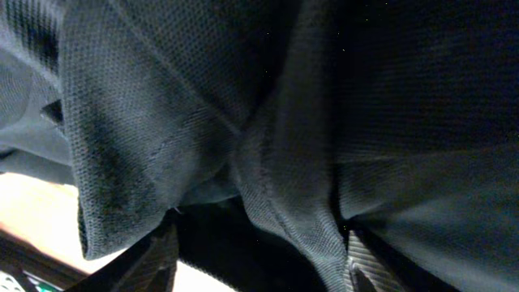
From where the fingers are now, what move reaches the dark fabric located at (325, 109)? Give all three directions. Answer in cm.
Right: 2 cm, up: 5 cm, back: 1 cm

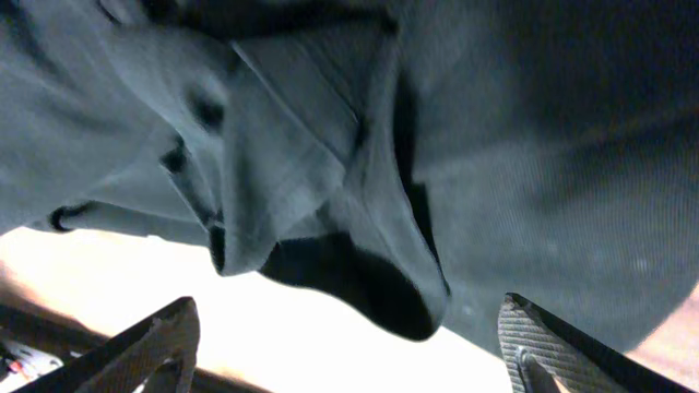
From where the fingers are now, what move reaches the dark fabric located at (421, 156)? Give all three directions. Answer in cm.
Right: 3 cm, up: 3 cm, forward: 5 cm

